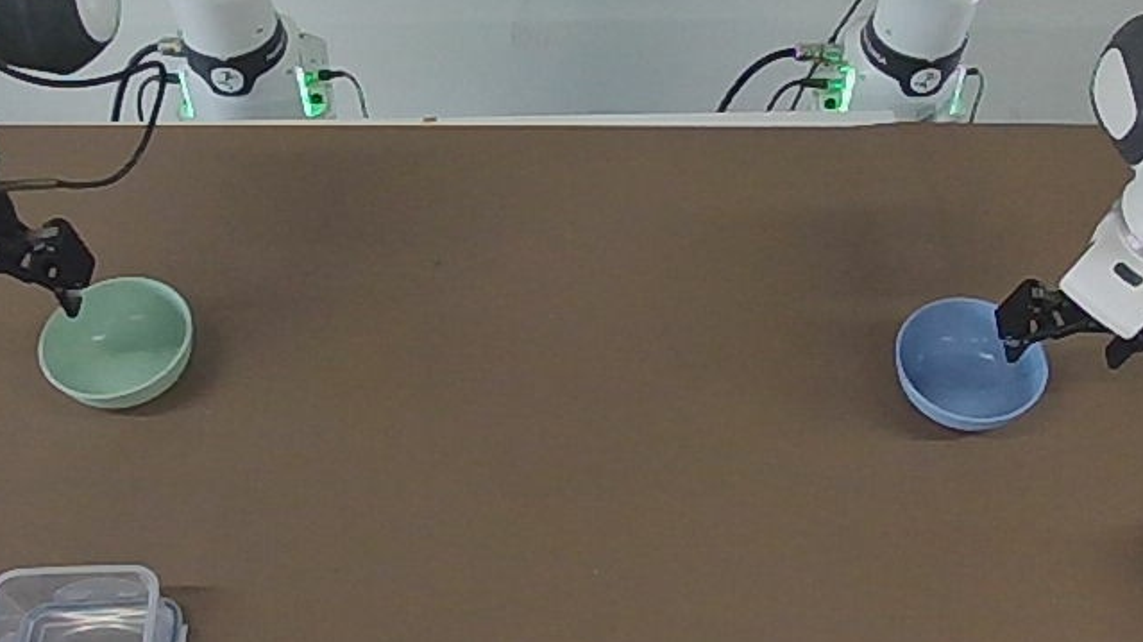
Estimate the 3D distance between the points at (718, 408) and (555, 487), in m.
0.175
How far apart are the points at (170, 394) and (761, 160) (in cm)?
66.7
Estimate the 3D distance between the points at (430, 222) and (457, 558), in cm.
38.6
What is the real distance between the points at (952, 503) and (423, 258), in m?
0.567
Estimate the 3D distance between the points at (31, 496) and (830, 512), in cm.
70.6
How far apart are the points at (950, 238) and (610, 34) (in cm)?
94.6
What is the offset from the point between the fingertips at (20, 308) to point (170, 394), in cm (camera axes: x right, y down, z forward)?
9.7, 7.7, 8.2
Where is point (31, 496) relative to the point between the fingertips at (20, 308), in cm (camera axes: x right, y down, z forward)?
-0.9, 16.5, 3.6
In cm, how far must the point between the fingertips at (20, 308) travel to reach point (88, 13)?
31.0
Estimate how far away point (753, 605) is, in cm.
92.1
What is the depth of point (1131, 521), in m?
0.971
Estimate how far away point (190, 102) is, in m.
1.357
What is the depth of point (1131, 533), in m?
0.965
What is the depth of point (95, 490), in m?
0.971
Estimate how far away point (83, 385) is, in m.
1.013
